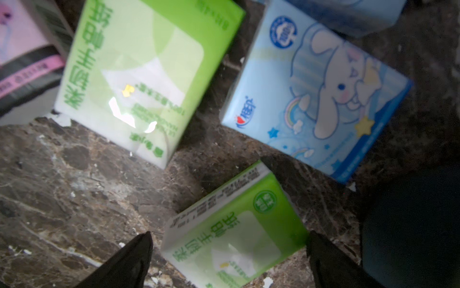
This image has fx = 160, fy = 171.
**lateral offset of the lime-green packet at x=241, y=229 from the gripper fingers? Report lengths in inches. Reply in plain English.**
Best guess: 0.3 inches right.

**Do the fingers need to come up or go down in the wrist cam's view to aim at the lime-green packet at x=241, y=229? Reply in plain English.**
Up, in the camera frame.

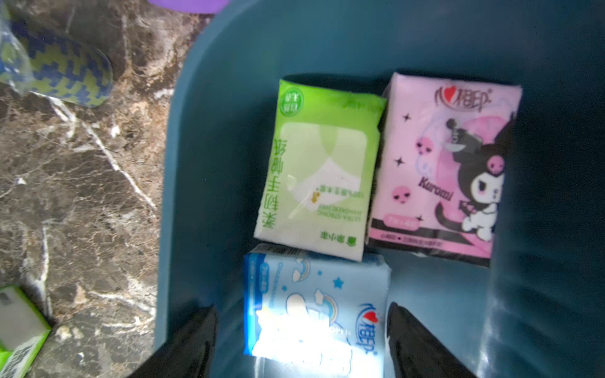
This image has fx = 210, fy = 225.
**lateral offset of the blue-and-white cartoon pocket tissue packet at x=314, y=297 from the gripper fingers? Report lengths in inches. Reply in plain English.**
Best guess: 0.2 inches right.

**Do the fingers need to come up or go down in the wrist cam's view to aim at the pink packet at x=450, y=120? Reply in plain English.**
Up, in the camera frame.

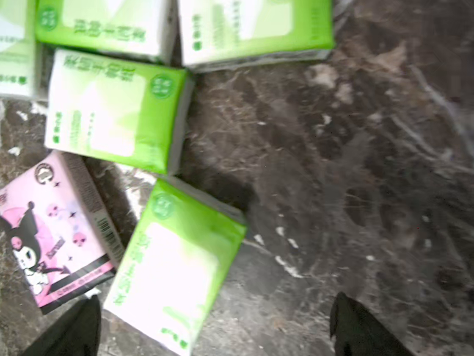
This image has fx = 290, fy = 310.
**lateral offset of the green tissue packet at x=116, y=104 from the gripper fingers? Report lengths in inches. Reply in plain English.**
Best guess: 2.0 inches left.

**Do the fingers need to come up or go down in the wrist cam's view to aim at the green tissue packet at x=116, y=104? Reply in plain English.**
Up, in the camera frame.

